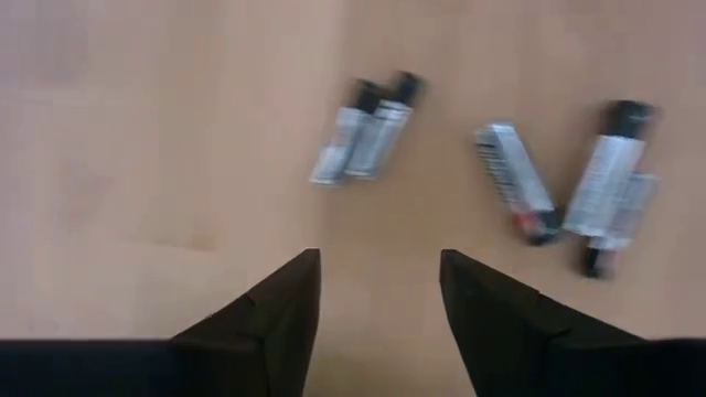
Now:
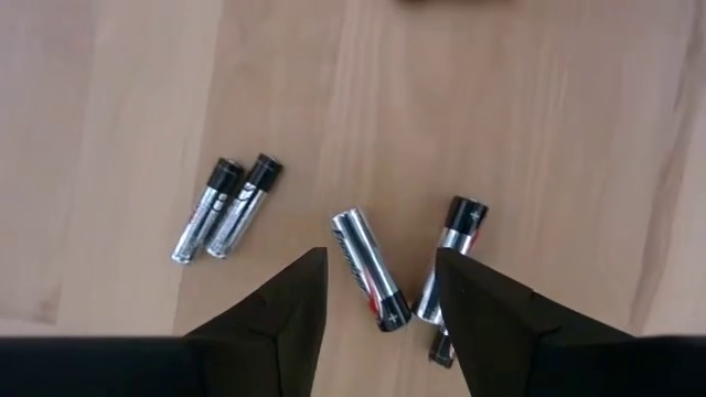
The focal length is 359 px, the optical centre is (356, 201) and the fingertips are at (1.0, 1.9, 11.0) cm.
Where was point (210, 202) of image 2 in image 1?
[347, 123]
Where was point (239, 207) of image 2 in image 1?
[381, 126]
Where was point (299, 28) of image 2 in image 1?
out of view
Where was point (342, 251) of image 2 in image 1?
[485, 164]
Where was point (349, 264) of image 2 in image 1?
[492, 178]
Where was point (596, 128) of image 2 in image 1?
out of view
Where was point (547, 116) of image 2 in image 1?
out of view
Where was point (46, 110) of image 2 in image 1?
[184, 47]
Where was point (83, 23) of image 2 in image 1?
out of view
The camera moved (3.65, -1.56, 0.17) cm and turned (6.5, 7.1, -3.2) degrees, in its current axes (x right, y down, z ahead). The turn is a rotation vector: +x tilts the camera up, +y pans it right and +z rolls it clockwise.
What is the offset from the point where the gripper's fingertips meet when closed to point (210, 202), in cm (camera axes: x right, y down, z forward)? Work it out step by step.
Match in image 1: (347, 123)
Lens distortion: small
Without the rotation = (347, 123) rotated by (-6.5, -7.1, 3.2) degrees = (306, 163)
Parallax in x = 306 - 210 = 96 px
Pixels from centre = 306 - 356 = -50 px
Depth = (focal length · move right - pixels from centre · move ahead) / parallax = (359 · 3.65 - (-50) · 0.17) / 96 = (1310.35 - (-8.5)) / 96 = 1318.85 / 96 = 13.7 cm
Right of the camera = (x - centre x) · depth / focal length = (210 - 356) · 13.7 / 359 = -5.6 cm
Down from the camera = (y - centre y) · depth / focal length = (202 - 201) · 13.7 / 359 = 0.0 cm
Offset = (right, down, depth) - fingertips = (-5.6, 0.0, 13.7) - (1.0, 1.9, 11.0) = (-6.6, -1.9, 2.7) cm
Is that point where the fingertips would close? no
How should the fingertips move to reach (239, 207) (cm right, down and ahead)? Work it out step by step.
Match in image 1: (381, 126)
Lens distortion: small
Without the rotation = (381, 126) rotated by (-6.5, -7.1, 3.2) degrees = (339, 168)
Parallax in x = 339 - 239 = 100 px
Pixels from centre = 339 - 356 = -17 px
Depth = (focal length · move right - pixels from centre · move ahead) / parallax = (359 · 3.65 - (-17) · 0.17) / 100 = (1310.35 - (-2.89)) / 100 = 1313.24 / 100 = 13.1 cm
Right of the camera = (x - centre x) · depth / focal length = (239 - 356) · 13.1 / 359 = -4.3 cm
Down from the camera = (y - centre y) · depth / focal length = (207 - 201) · 13.1 / 359 = 0.2 cm
Offset = (right, down, depth) - fingertips = (-4.3, 0.2, 13.1) - (1.0, 1.9, 11.0) = (-5.3, -1.7, 2.1) cm
Is that point where the fingertips would close? no
